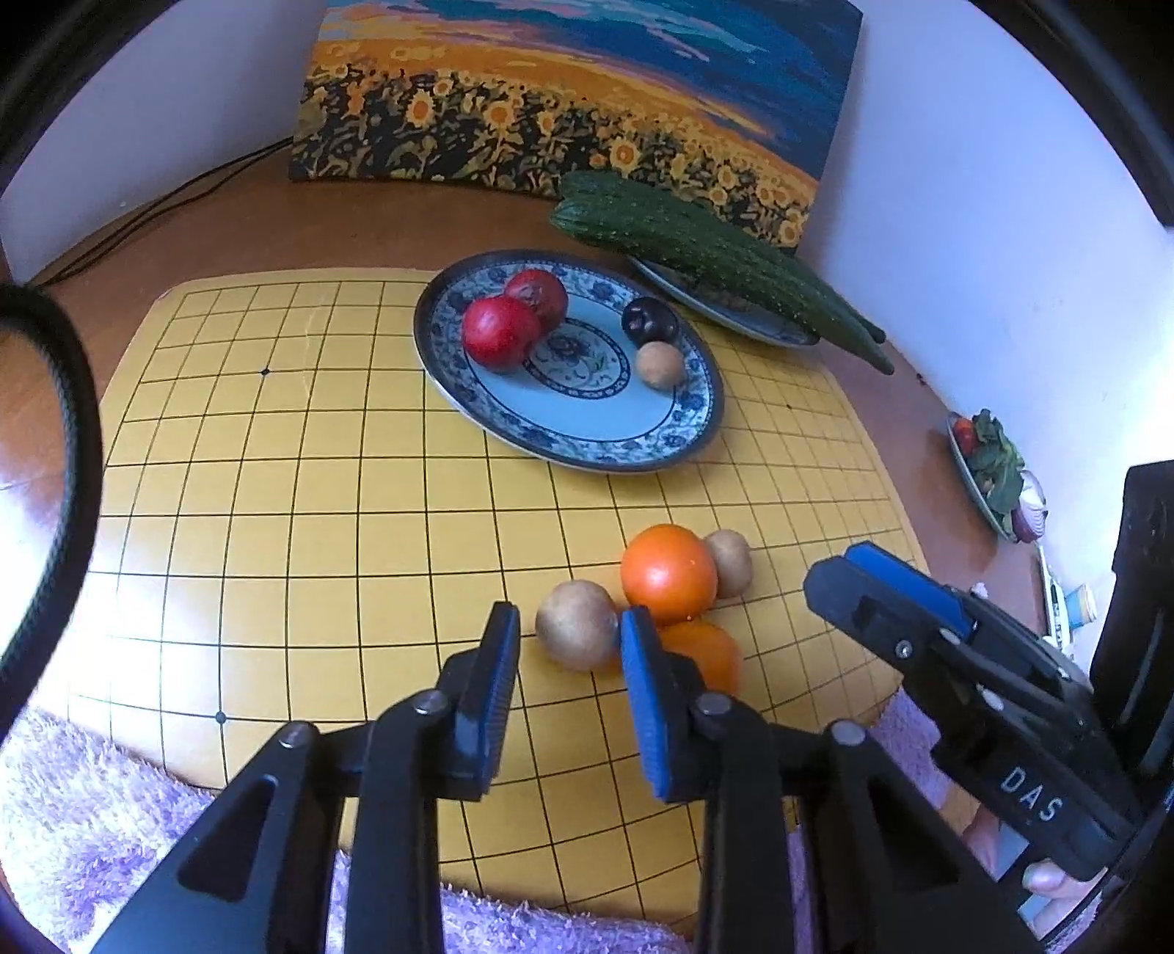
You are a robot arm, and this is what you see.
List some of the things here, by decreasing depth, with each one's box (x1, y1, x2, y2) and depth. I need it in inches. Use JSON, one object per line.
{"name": "blue and white plate", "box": [630, 258, 820, 348], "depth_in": 11.1}
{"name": "green cucumber", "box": [560, 170, 886, 344], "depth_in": 9.6}
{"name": "green cucumber", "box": [550, 190, 894, 374], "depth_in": 9.1}
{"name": "dark purple fruit", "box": [621, 296, 679, 347], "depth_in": 8.0}
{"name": "brown round fruit", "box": [635, 341, 686, 390], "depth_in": 7.6}
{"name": "blue and white plate", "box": [414, 250, 723, 473], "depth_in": 7.4}
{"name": "red round fruit", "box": [503, 269, 568, 333], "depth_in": 7.0}
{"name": "red round fruit", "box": [462, 296, 542, 371], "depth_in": 6.3}
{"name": "brown round fruit", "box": [704, 529, 754, 599], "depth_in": 5.9}
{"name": "orange fruit", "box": [620, 524, 718, 625], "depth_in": 5.2}
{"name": "orange fruit", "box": [658, 619, 742, 696], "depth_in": 4.8}
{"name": "brown round fruit", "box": [535, 580, 619, 671], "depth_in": 4.7}

